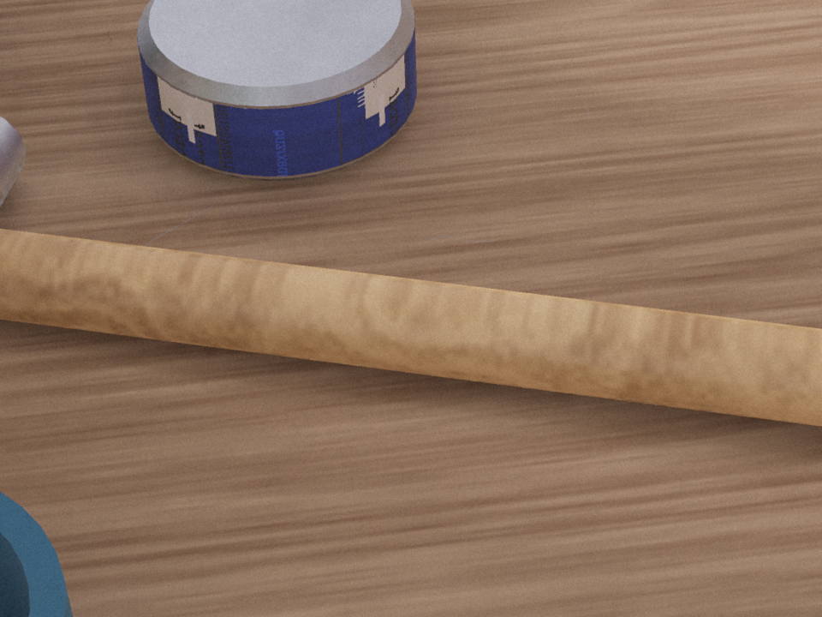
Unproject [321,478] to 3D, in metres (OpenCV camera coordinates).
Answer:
(-0.023, 0.043, 0.491)

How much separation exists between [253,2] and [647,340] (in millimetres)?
179

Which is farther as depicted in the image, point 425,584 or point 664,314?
point 664,314

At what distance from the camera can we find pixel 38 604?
15.81 inches

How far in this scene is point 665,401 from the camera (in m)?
0.495

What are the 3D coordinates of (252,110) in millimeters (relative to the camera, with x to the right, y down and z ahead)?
(-46, -57, 558)

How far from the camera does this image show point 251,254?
21.86 inches

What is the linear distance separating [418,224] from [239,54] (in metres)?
0.074

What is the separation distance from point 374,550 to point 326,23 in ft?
0.595

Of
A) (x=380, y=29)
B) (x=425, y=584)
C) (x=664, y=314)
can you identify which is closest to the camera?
(x=425, y=584)

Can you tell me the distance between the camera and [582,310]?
497mm

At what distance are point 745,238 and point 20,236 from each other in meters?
0.206

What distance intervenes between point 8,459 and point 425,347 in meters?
0.112

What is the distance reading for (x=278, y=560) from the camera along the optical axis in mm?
471

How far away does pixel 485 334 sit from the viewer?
0.496 metres

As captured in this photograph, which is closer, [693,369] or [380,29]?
[693,369]

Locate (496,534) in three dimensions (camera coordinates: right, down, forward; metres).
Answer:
(0.021, 0.056, 0.475)

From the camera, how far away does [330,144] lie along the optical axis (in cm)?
57.0

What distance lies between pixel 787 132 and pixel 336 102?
14.1 centimetres

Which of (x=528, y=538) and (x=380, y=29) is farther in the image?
(x=380, y=29)

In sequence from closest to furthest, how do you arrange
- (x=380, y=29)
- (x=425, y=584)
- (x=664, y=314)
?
1. (x=425, y=584)
2. (x=664, y=314)
3. (x=380, y=29)

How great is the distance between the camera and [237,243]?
559 millimetres

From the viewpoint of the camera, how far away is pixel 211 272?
511 mm
